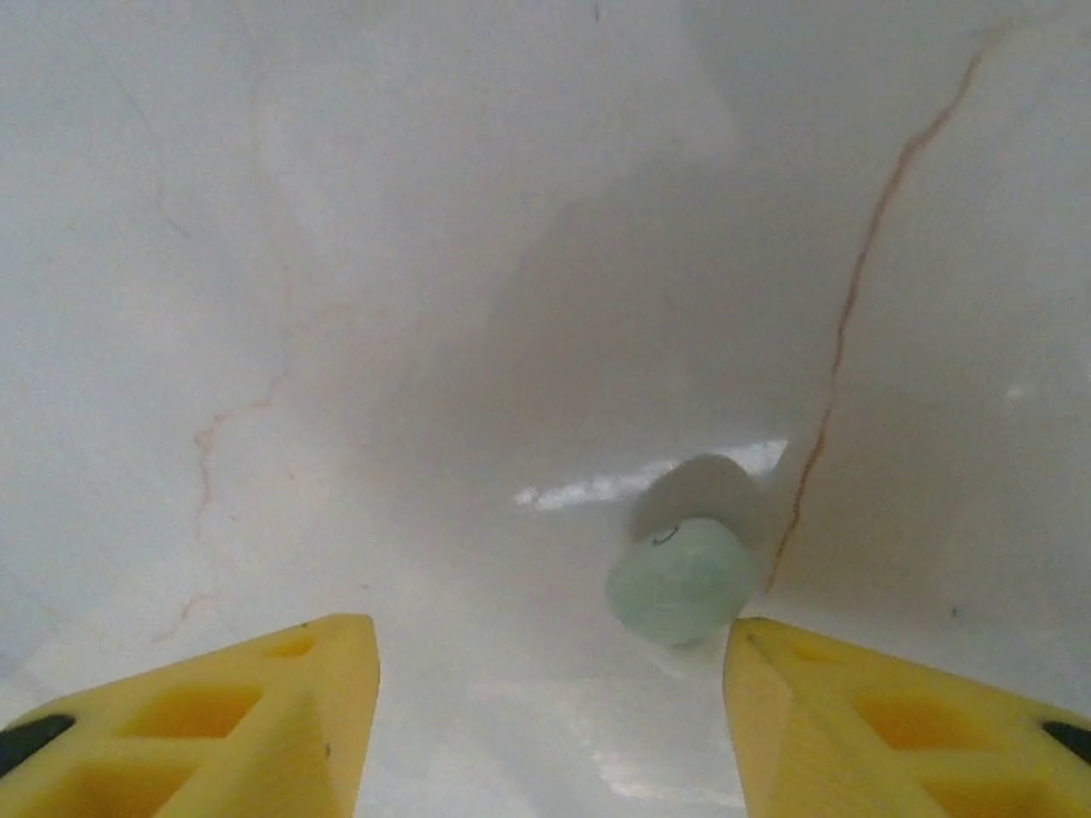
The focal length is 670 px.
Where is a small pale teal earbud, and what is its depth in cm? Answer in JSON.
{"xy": [687, 578], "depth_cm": 9.0}
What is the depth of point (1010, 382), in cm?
7.3
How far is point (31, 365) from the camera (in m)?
0.13
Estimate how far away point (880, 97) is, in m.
0.07
